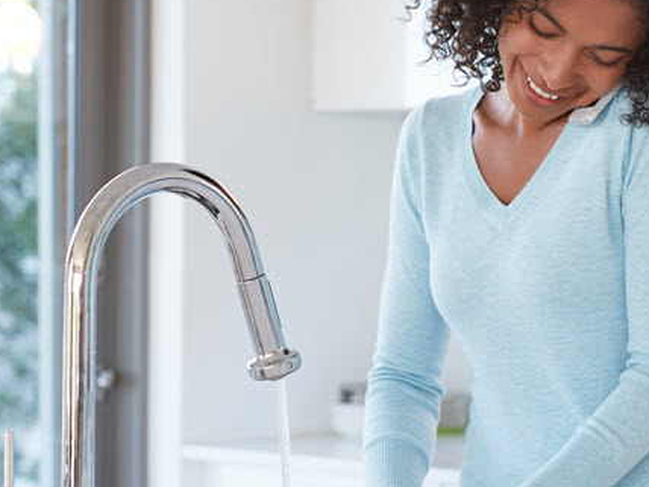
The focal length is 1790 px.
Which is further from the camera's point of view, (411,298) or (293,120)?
(293,120)

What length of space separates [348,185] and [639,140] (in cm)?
181

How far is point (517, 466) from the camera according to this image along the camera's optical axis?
1.74 m

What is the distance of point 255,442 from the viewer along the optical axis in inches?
128

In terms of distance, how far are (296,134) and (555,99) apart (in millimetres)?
1655

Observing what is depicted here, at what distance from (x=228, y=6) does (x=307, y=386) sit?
724mm

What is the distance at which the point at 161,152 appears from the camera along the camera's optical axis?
10.5ft

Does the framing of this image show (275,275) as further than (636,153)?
Yes

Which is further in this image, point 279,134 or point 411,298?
point 279,134

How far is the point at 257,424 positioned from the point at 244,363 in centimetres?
12

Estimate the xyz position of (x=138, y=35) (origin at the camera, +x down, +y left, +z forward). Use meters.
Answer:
(-0.37, 0.33, 3.22)

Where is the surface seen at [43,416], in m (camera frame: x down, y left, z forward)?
(0.31, 0.51, 3.22)

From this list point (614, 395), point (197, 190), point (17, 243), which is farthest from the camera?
point (17, 243)

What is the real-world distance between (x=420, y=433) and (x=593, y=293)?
0.25 meters

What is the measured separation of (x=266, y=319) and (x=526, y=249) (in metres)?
0.44

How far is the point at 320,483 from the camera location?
9.87 feet

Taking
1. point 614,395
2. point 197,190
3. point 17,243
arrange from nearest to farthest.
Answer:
point 197,190 → point 614,395 → point 17,243

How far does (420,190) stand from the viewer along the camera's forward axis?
6.04ft

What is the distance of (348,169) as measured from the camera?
11.4 feet

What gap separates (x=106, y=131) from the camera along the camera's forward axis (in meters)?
3.26

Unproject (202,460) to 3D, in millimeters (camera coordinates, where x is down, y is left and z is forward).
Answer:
(385, 217, 3179)

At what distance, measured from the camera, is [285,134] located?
10.9ft

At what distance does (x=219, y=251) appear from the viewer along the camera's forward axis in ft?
10.6
